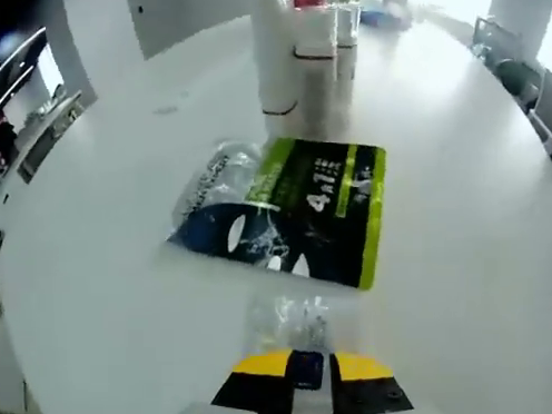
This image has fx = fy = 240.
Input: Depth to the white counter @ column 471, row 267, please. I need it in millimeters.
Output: 118 mm
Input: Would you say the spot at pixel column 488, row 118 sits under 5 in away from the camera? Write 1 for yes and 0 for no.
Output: 0
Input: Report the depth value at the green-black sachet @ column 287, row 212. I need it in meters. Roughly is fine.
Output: 0.16 m
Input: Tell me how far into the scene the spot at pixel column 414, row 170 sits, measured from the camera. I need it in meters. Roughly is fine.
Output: 0.17 m
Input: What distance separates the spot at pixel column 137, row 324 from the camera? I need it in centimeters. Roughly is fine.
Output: 13 cm
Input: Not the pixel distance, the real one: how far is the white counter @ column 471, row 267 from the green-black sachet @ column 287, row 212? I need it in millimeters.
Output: 137 mm
